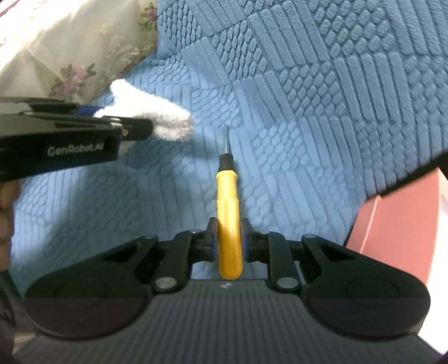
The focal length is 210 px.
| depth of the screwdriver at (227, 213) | 14.1 centimetres |
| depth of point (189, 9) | 18.9 centimetres |
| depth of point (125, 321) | 3.7 centimetres |
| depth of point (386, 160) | 17.1 centimetres |
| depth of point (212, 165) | 21.7 centimetres |
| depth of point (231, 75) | 23.6 centimetres |
